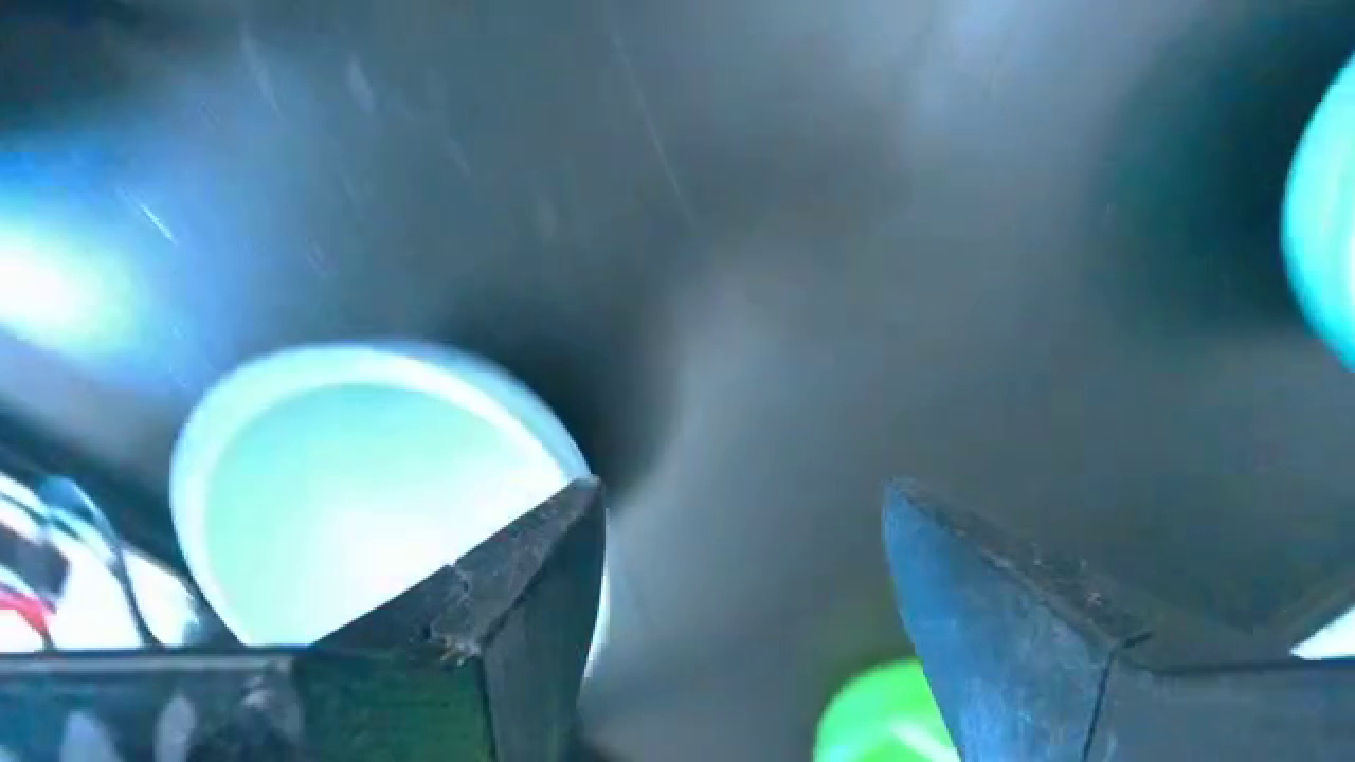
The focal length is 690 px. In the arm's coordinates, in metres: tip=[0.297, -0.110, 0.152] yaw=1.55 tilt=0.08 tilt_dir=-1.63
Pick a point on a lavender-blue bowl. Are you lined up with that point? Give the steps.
Lavender-blue bowl: at (363, 487)
Spot straight below the gripper: (746, 295)
Error right in the picture ≈ -0.164 m
Error up in the picture ≈ -0.085 m
Picture right, in the arm's axes = (cos(yaw), sin(yaw)) = (cos(1.55), sin(1.55)) = (0.021, 1.000)
Picture up, in the arm's axes = (-sin(yaw), cos(yaw)) = (-1.000, 0.021)
Move = error right · picture right + error up · picture up = -0.164 · (0.021, 1.000) + (-0.085) · (-1.000, 0.021) = (0.082, -0.166) m
Goal = tip + move = (0.297, -0.110) + (0.082, -0.166) = (0.379, -0.276) m
Length of the move = √(0.082² + (-0.166)²) = 0.185 m
Lined up (within 0.02 m)? 0.185 ≥ 0.02, so no
